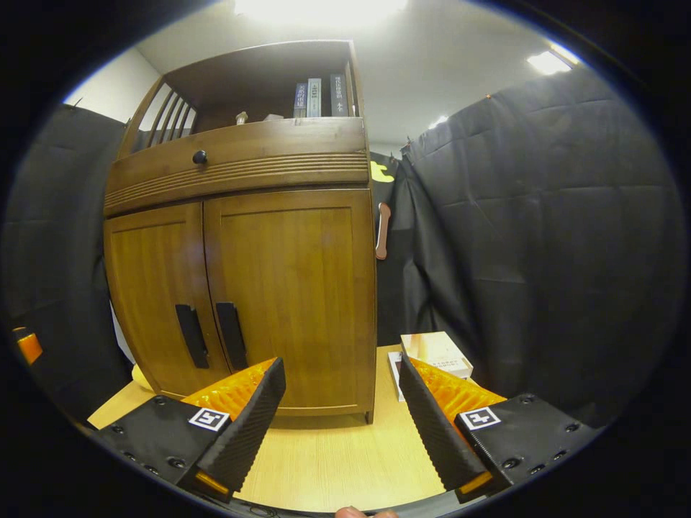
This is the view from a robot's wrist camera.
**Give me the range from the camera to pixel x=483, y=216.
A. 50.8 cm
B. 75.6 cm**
B. 75.6 cm

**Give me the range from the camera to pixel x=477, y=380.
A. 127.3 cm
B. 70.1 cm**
B. 70.1 cm

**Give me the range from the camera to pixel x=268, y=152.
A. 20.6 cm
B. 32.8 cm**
B. 32.8 cm

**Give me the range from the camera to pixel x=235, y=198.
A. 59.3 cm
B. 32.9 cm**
B. 32.9 cm

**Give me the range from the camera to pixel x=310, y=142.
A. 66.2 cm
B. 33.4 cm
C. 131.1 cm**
B. 33.4 cm

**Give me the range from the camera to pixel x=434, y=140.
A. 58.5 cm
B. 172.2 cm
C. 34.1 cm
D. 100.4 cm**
D. 100.4 cm

